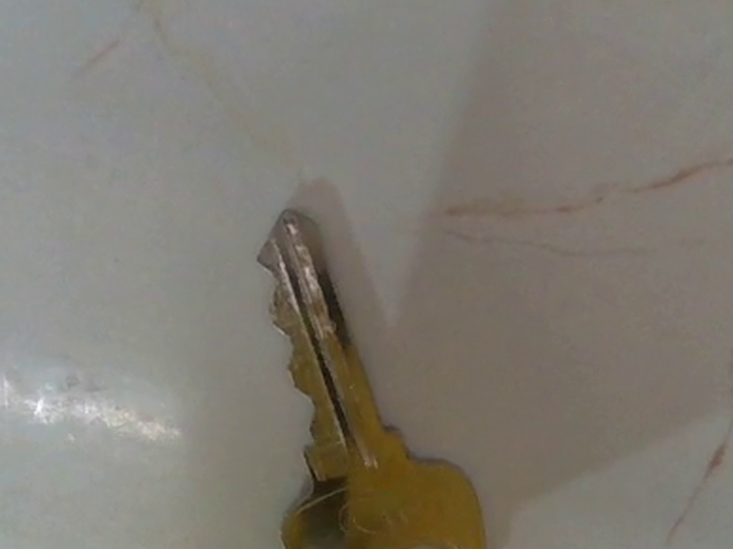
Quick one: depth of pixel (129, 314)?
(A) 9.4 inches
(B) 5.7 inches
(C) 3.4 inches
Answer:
(C)
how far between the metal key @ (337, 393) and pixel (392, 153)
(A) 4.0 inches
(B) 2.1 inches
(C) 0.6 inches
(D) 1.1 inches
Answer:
(D)
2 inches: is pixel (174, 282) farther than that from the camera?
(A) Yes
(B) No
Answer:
(A)
